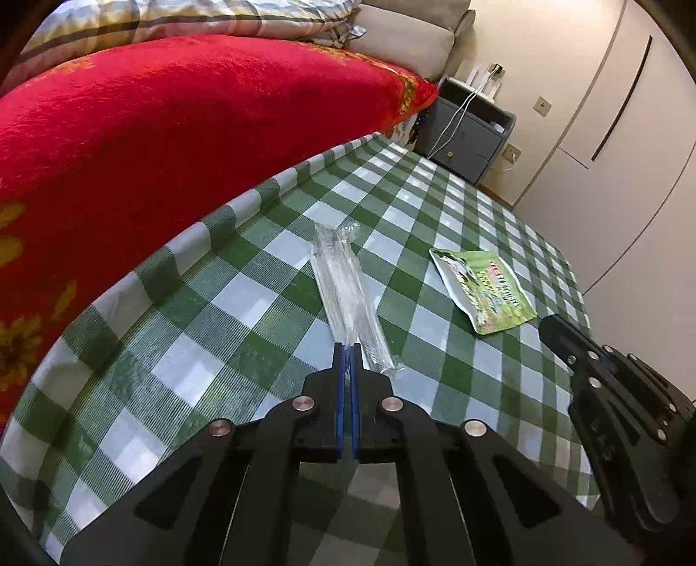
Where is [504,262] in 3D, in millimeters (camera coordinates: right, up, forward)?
(195, 27, 292)

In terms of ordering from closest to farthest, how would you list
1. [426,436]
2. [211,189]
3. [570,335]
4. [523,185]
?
[426,436], [570,335], [211,189], [523,185]

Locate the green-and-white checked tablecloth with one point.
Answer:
(209, 313)

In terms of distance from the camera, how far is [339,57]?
34.4 centimetres

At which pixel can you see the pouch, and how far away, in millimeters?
(482,291), 241 millimeters

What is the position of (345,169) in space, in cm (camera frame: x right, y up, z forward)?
(-0.3, 14.0, 30.5)

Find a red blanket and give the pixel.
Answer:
[152,130]

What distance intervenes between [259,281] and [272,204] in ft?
0.266

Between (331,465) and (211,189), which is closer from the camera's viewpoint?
(331,465)

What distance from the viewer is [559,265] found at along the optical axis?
38.7 cm

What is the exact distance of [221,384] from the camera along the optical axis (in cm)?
12.2

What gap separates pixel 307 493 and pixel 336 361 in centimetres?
7.3

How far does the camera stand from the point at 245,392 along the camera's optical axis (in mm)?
124

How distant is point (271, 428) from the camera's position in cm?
6.5

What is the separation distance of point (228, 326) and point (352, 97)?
0.326 meters

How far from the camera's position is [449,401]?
158mm

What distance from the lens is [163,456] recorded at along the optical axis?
86 mm

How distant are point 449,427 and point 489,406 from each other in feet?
0.412

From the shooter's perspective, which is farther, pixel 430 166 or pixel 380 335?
pixel 430 166

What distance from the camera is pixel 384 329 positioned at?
17.9 centimetres
